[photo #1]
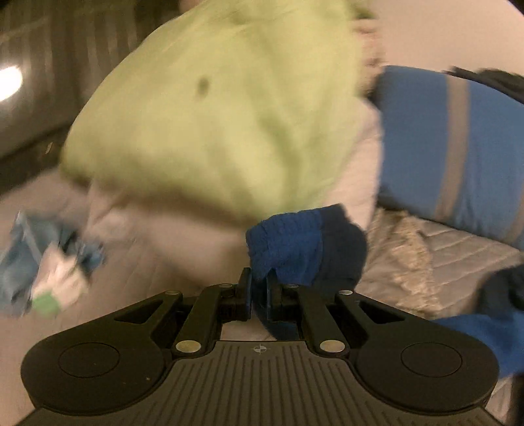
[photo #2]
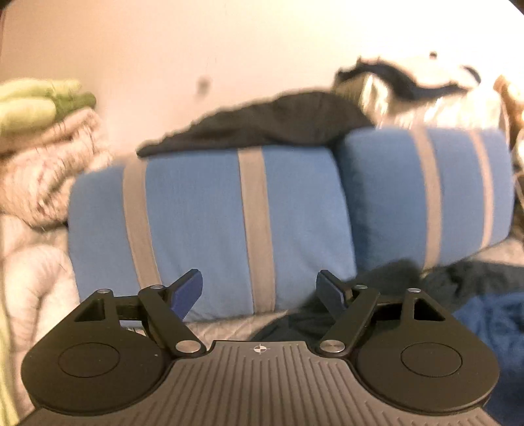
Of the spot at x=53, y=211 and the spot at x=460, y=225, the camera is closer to the spot at x=53, y=211.
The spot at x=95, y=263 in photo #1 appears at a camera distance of 40.0 centimeters.
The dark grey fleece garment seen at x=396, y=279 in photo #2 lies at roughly 41.7 centimeters from the camera.
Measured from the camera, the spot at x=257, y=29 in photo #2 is 56.0 centimeters away.
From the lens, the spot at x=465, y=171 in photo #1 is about 34.0 centimeters away.
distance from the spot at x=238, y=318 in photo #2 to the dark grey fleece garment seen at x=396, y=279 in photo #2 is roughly 32.9 centimeters
